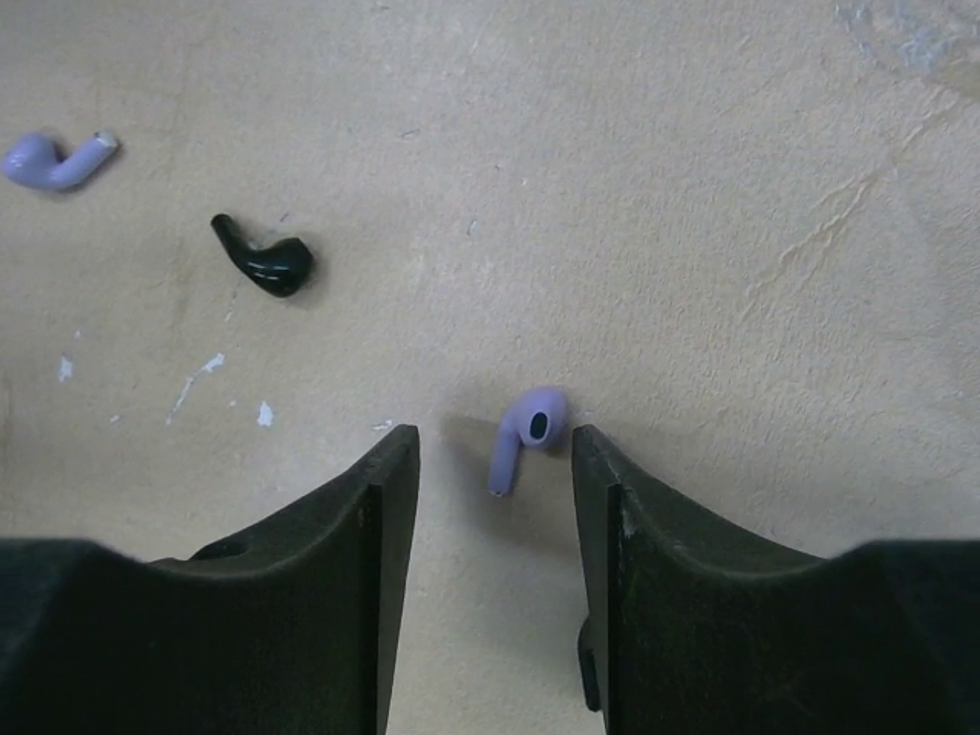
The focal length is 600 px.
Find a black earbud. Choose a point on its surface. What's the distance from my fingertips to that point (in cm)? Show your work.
Where the fingertips would meet: pixel (495, 439), depth ≈ 15.0 cm
Black earbud: pixel (277, 268), depth ≈ 15.6 cm
Forward = object depth − fingertip depth = 15.6 − 15.0 = 0.6 cm
Right of the fingertips ≈ -5.7 cm
Down from the fingertips ≈ -4.4 cm
Total distance = √(forward² + right² + down²) = √(0.6² + (-5.7)² + (-4.4)²) = 7.2 cm
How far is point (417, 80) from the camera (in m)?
0.15
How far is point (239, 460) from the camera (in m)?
0.18
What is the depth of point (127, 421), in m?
0.18
